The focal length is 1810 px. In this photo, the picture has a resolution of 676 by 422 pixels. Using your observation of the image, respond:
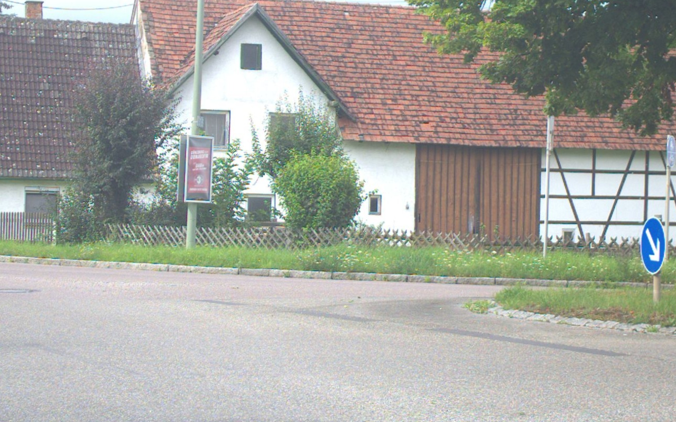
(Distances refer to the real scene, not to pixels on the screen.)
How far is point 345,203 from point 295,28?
19.4 metres

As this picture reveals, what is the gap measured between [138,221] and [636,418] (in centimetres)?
3038

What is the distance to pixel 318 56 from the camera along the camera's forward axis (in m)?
56.8

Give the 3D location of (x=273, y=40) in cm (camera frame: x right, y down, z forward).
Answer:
(-203, -534, 5695)

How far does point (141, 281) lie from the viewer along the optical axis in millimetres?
26670

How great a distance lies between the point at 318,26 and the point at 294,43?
3558 millimetres

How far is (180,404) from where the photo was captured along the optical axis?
12.2 m

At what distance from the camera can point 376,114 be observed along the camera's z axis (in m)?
58.0

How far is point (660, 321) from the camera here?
60.4ft

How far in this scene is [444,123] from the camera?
58.6 meters

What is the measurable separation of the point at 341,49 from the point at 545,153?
296 inches

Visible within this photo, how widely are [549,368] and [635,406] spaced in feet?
7.89

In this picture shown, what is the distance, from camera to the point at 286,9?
60.9 m

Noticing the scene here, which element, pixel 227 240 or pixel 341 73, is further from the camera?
pixel 341 73

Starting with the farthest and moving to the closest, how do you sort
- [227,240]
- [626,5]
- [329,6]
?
[329,6] > [227,240] > [626,5]

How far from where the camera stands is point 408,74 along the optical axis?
196 feet

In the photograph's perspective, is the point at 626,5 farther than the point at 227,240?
No

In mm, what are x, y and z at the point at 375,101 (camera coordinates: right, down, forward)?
(1215, -3535, 58648)

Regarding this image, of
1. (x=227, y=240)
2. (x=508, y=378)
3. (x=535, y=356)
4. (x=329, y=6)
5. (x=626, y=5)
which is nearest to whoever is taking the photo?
(x=508, y=378)

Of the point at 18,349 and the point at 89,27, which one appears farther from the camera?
the point at 89,27

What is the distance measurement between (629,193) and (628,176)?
22.0 inches

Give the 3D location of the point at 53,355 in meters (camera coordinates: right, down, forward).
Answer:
(-2.41, 1.22, 15.28)

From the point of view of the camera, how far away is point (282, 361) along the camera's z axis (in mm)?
14917
